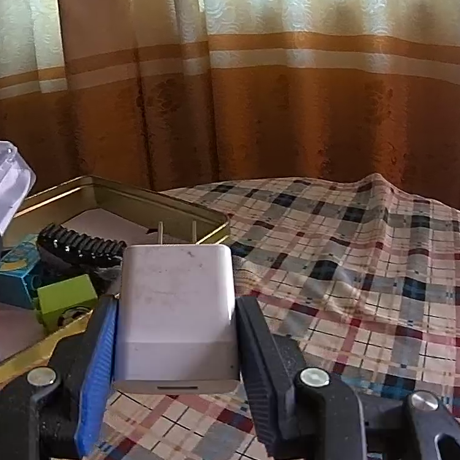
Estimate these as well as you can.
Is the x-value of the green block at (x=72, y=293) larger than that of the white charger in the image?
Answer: no
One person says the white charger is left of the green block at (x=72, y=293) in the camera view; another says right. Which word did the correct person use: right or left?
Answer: right
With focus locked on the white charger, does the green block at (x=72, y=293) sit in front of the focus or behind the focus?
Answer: behind the focus
